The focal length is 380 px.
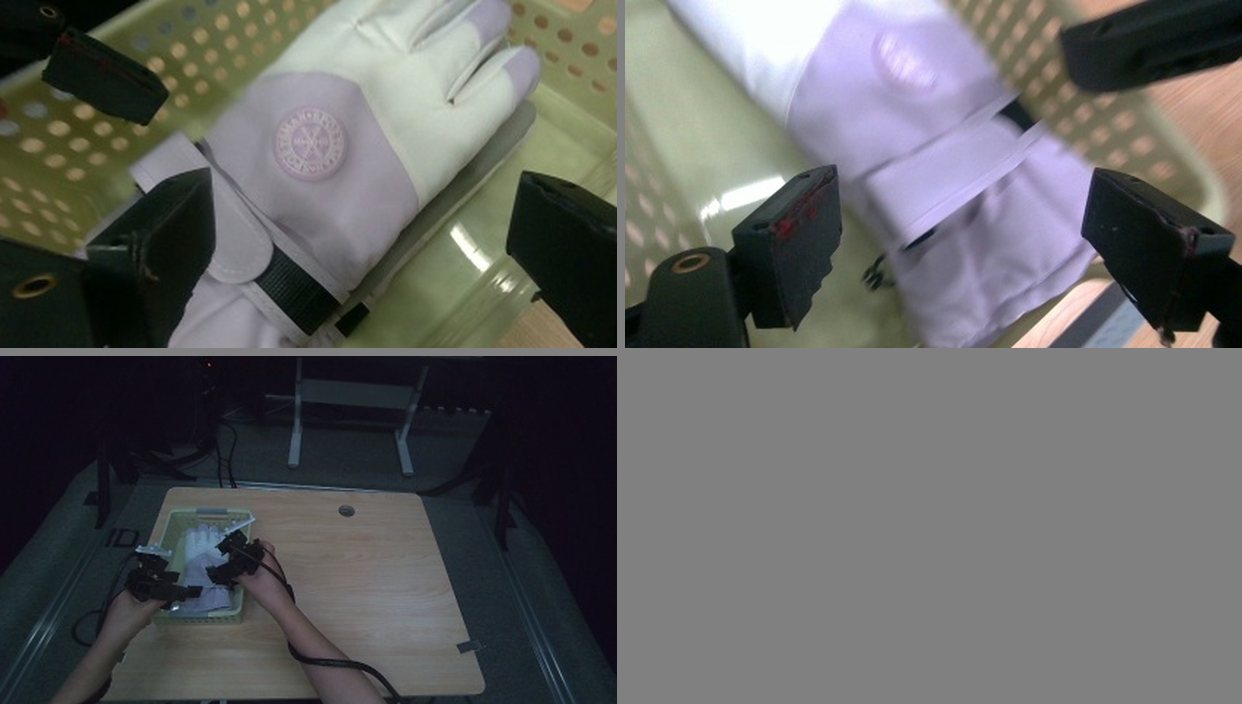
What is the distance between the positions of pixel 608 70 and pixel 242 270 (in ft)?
0.69

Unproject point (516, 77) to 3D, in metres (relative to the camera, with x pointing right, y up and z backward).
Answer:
(0.093, 0.043, -0.166)

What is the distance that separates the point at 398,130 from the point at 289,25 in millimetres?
139

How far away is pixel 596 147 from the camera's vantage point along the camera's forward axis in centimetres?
20.6

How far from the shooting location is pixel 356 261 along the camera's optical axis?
5.57 inches

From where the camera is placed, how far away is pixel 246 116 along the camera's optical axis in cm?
16.4

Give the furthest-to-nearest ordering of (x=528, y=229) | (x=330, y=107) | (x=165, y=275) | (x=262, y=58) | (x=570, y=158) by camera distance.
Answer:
(x=262, y=58) > (x=570, y=158) > (x=330, y=107) > (x=528, y=229) > (x=165, y=275)

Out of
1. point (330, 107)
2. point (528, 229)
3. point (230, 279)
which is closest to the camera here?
point (528, 229)

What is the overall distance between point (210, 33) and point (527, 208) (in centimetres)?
19.7

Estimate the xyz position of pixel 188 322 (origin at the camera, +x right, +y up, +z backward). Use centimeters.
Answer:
(-4.2, -5.2, -13.4)

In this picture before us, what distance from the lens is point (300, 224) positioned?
5.80 inches

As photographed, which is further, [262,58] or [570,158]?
[262,58]

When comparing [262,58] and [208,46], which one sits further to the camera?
[262,58]

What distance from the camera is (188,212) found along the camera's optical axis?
0.07m

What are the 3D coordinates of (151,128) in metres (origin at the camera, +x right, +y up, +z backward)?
(-0.096, 0.028, -0.238)

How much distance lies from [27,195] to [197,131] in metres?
0.10

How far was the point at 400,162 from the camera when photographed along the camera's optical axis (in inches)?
5.94

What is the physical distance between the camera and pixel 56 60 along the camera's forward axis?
141 mm

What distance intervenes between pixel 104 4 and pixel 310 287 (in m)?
0.29

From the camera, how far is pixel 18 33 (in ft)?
0.42

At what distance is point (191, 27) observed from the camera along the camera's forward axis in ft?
0.70

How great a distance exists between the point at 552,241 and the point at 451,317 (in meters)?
0.11

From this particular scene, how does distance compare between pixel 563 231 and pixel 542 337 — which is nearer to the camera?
pixel 563 231
